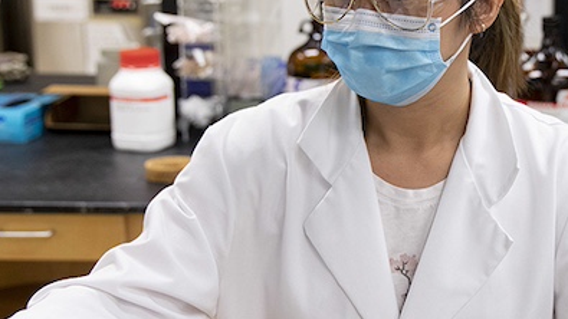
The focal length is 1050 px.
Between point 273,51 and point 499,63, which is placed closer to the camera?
point 499,63

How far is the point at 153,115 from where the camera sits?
261 cm

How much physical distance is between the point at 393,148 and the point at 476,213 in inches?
6.3

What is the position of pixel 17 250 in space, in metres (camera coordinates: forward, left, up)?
(2.36, 0.56, -0.19)

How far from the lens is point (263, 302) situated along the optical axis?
1.52m

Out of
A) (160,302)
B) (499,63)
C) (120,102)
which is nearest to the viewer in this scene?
(160,302)

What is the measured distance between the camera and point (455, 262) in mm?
1400

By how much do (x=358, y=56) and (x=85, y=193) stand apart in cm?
109

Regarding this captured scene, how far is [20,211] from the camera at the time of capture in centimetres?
231

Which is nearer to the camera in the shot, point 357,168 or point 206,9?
point 357,168

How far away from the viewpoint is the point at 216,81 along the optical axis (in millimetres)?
2743

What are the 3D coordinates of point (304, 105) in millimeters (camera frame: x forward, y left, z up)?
(1547, -30, 79)

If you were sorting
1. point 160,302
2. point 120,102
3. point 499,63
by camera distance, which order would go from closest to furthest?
point 160,302
point 499,63
point 120,102

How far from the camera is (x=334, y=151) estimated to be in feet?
4.83

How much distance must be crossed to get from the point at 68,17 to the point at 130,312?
305 cm

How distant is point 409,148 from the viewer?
4.92ft

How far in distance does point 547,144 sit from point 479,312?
253 millimetres

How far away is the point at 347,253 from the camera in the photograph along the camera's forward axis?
4.69ft

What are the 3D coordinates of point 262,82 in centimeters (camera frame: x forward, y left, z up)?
(279, 5, 20)

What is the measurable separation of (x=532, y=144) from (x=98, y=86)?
168 cm

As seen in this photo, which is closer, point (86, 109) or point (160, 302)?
point (160, 302)

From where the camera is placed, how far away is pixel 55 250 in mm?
2339

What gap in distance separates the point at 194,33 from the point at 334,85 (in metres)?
1.17
